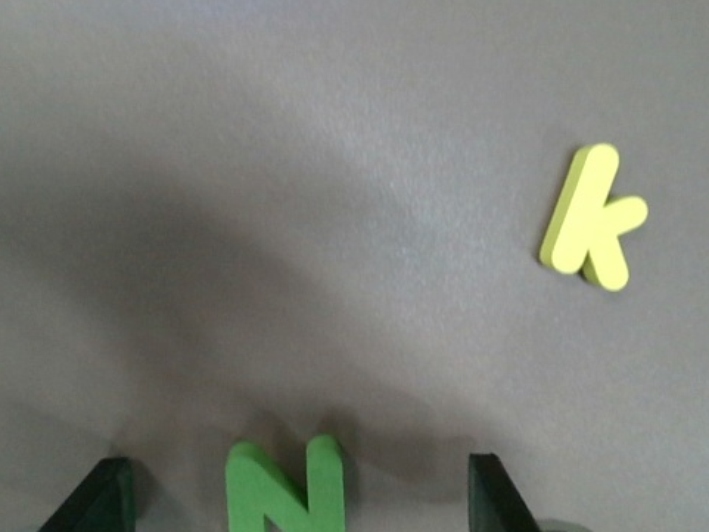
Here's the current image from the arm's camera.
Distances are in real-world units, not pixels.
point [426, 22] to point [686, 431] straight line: 13 cm
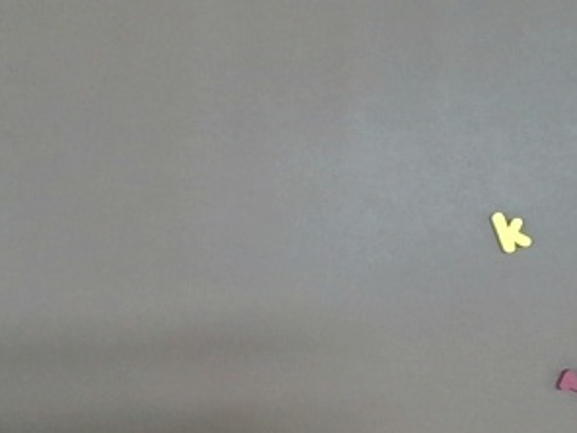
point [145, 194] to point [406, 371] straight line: 26 cm
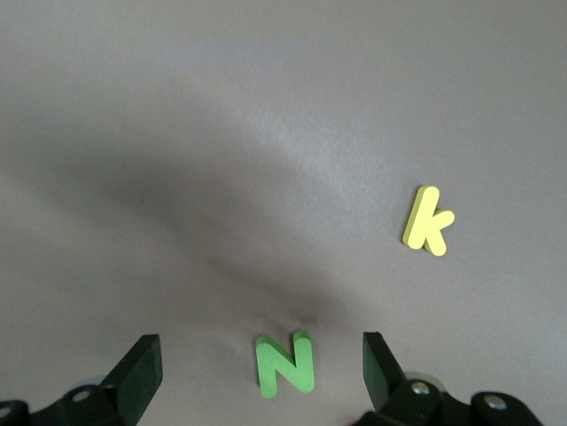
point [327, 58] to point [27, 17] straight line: 14 cm
